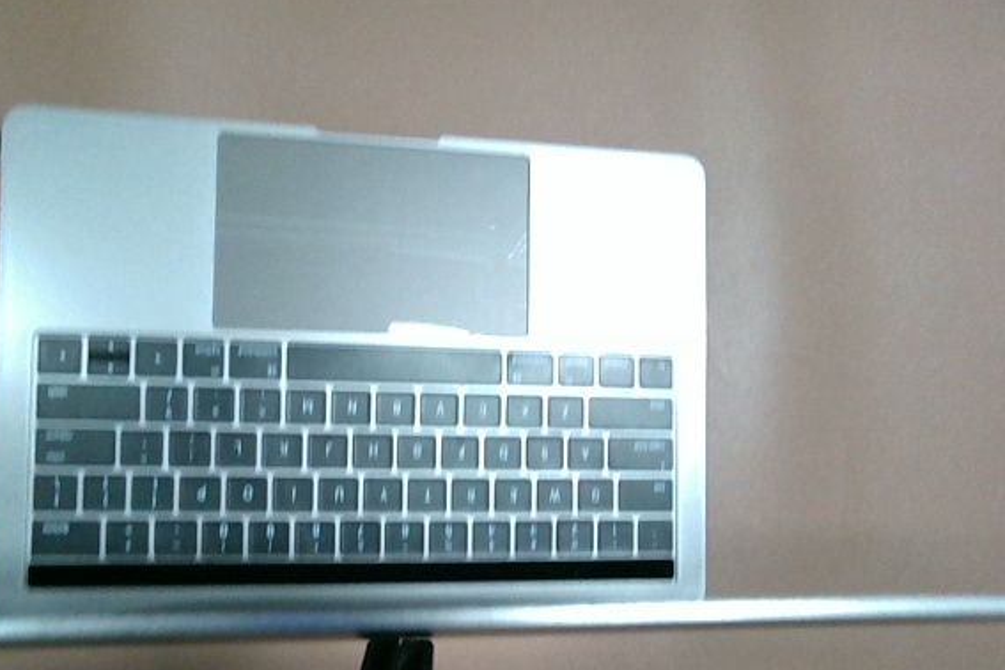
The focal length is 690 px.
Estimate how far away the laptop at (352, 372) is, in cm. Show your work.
True size ≈ 20.5 cm
Endpoints: (342, 611), (363, 135)
Apparent size = sqrt((363 - 342)^2 + (611 - 135)^2) = 476 px
Distance from the camera = focal length * true size / apparent size = 690 * 20.5 / 476 = 29.7 cm
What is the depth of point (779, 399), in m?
0.325
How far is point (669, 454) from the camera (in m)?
0.312
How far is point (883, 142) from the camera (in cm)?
33.8
